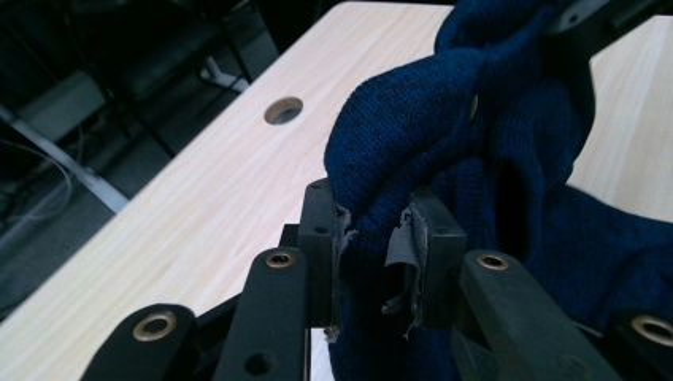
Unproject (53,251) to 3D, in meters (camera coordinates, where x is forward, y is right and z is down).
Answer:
(1.440, -1.195, 0.256)

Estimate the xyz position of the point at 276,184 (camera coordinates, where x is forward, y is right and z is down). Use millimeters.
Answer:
(348, -60, -6)

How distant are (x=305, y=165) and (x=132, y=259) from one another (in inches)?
7.66

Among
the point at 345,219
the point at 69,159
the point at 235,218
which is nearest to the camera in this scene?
the point at 345,219

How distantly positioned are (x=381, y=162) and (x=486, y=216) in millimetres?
36

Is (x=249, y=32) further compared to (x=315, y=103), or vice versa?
(x=249, y=32)

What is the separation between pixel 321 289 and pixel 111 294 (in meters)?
0.33

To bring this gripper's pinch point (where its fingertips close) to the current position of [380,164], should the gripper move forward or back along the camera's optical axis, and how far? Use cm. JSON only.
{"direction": "back", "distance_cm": 2.7}

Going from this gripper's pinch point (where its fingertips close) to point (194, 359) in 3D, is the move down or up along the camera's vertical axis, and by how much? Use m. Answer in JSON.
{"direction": "down", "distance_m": 0.021}

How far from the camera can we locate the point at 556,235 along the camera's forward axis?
225 mm

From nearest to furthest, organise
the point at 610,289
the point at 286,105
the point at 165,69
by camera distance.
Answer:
the point at 610,289 → the point at 286,105 → the point at 165,69

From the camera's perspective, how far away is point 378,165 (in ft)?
0.28

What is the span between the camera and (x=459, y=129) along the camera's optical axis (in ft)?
0.31

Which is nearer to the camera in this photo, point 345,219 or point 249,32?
point 345,219

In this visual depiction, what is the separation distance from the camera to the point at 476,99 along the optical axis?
0.363ft

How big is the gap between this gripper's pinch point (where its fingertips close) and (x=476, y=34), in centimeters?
7.5

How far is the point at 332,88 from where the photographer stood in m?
0.42

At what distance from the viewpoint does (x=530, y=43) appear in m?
0.13

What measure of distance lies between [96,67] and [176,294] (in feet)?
3.41

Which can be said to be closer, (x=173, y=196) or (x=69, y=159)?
(x=173, y=196)

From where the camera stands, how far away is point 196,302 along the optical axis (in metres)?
0.29

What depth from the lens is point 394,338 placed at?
0.09 metres

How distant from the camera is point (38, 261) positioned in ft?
4.68

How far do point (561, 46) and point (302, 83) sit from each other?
1.166 feet

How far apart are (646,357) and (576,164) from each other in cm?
27.5

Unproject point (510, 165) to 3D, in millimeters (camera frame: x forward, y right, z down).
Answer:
(109, 55, -8)

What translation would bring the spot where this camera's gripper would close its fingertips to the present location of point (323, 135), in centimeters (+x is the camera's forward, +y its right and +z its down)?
(26.1, -2.4, -6.7)
